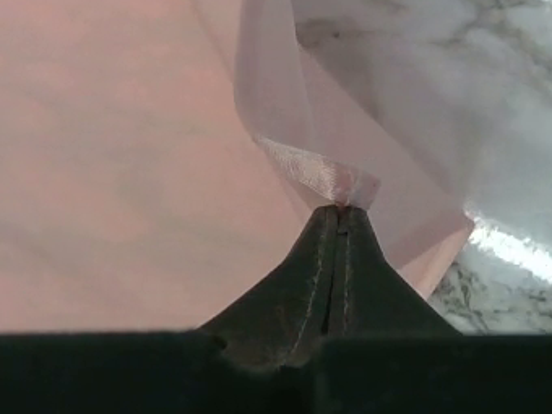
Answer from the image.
### depth check: pixel (x=104, y=103) vs pixel (x=348, y=370), which is farther
Tell me briefly.
pixel (x=104, y=103)

### depth check: pixel (x=533, y=260) vs pixel (x=83, y=362), which is farther
Tell me briefly.
pixel (x=533, y=260)

### depth check: pixel (x=533, y=158) vs pixel (x=117, y=46), which is farther
Tell me briefly.
pixel (x=117, y=46)

### Can you estimate how far pixel (x=83, y=362) is from pixel (x=533, y=158), in millimeters? Answer in a sentence.
I get 239mm.

### What's the straight distance from pixel (x=104, y=103) over to pixel (x=348, y=370), in millimeters? Tell me briefly.
Around 282mm.

